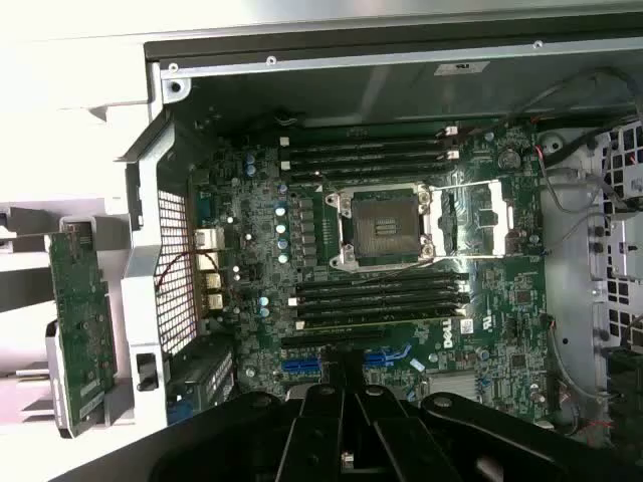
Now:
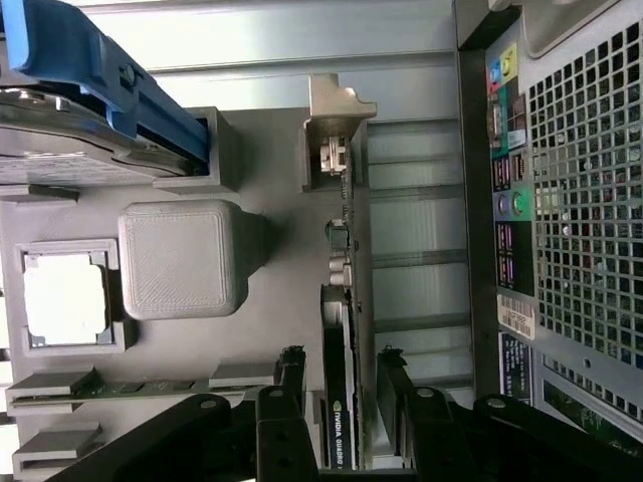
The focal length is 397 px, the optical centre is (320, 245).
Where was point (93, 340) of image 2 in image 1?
out of view
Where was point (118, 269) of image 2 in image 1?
out of view
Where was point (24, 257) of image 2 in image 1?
out of view
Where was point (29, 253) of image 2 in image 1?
out of view
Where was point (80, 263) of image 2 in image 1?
out of view
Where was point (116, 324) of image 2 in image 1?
out of view
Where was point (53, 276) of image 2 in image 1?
out of view
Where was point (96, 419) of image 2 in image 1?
out of view
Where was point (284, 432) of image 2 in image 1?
on the gripper
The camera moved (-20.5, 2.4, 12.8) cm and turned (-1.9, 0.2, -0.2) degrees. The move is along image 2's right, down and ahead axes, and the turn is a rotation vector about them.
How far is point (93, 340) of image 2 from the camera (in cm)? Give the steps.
Same point in image 1: out of view, so can't triangulate
Depth by eye ≈ 22.1 cm
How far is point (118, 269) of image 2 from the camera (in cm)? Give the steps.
Same point in image 1: out of view, so can't triangulate
Depth by eye ≈ 22.6 cm
